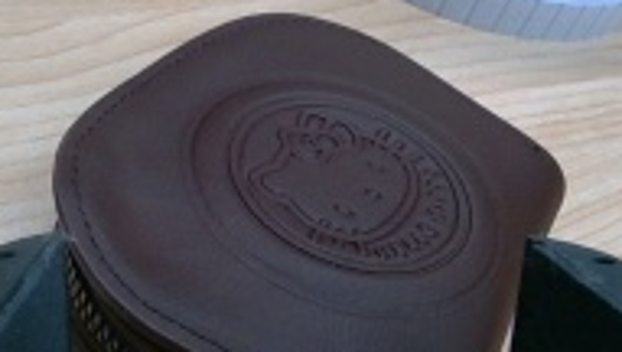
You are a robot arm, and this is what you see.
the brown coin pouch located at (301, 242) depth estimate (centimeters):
12
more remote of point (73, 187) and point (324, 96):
point (324, 96)
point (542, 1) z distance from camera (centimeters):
26
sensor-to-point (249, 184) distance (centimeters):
13
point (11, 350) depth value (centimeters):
7
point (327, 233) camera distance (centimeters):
13
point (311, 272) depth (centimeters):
12
